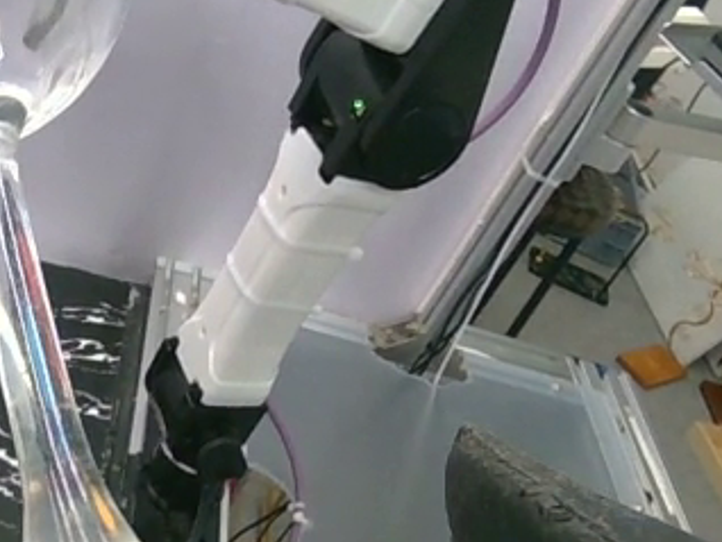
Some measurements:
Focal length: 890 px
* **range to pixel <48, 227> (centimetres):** 87
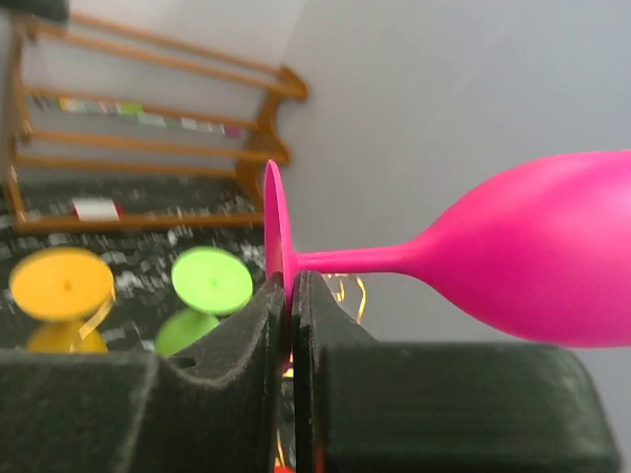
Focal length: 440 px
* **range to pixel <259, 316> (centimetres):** 10
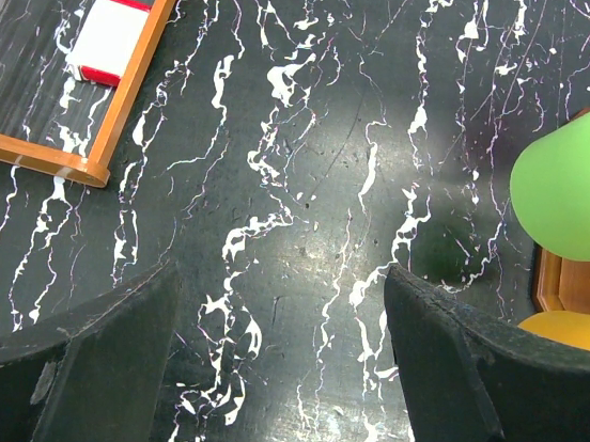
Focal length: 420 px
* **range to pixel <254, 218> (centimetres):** 34
